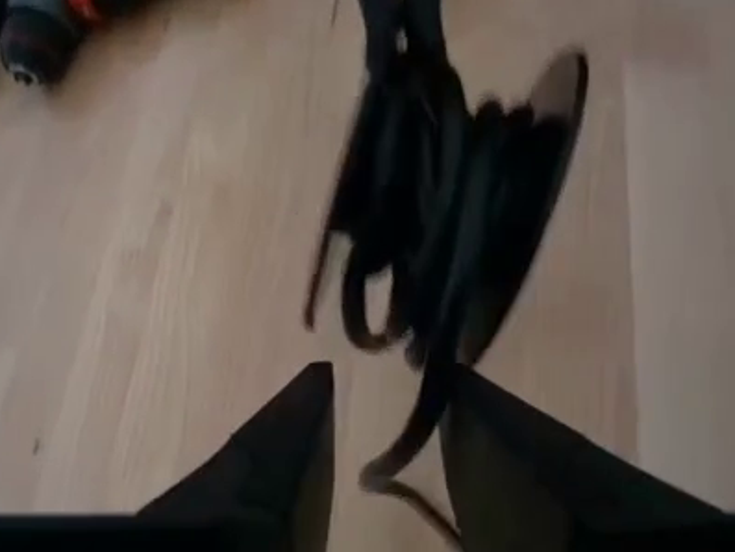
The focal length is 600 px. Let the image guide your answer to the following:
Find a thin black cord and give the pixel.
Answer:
(424,208)

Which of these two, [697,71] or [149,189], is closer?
[697,71]

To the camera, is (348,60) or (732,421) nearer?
(732,421)

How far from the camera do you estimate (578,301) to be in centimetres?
29.1

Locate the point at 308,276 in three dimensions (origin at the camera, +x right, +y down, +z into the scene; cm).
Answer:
(-3.3, 0.1, 33.0)

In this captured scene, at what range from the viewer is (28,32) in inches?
16.32

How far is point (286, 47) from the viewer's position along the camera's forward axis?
0.402 metres

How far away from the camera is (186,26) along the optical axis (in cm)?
43.4

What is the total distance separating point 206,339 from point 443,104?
248 millimetres

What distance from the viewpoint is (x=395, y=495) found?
0.903 feet

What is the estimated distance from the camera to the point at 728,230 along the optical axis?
0.287 metres

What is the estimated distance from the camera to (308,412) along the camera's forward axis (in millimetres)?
82

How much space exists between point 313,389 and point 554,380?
0.695 feet

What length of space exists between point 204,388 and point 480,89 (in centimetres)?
22.9

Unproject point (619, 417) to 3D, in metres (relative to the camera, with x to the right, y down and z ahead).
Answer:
(0.109, 0.062, 0.267)

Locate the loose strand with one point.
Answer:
(384,473)

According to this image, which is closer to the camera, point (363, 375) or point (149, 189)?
point (363, 375)

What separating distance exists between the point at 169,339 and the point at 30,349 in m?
0.098

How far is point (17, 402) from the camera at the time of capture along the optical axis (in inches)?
13.53
